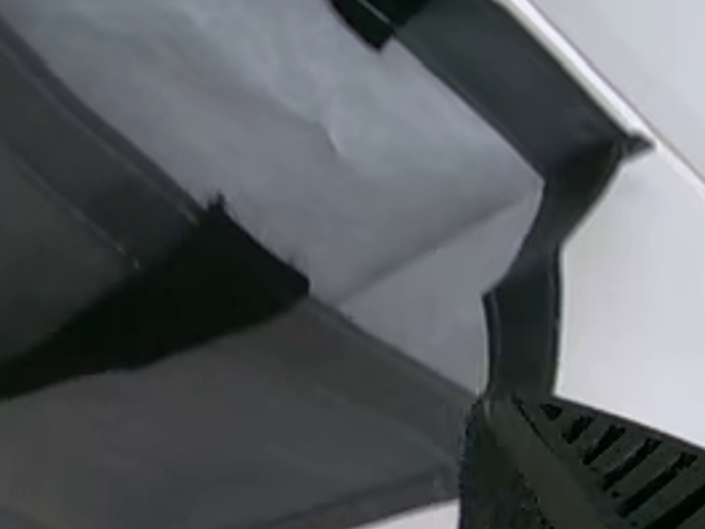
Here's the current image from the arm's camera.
Would you say the surface at 613,97 lies more than 20 cm from where the camera is?
1: Yes
2: No
-> 1: Yes
Estimate how far from the lens the surface at 331,455 is.
1: 15.8 cm
2: 9.4 cm
3: 26.7 cm
-> 3: 26.7 cm
Checking: how far is the surface at 663,477 from my camera right now?
1: 9.9 cm
2: 19.2 cm
3: 72.0 cm
4: 37.2 cm
-> 1: 9.9 cm
What distance separates the surface at 421,429 from the camera?
1: 42.9 cm
2: 73.9 cm
3: 25.0 cm
4: 14.5 cm
-> 3: 25.0 cm
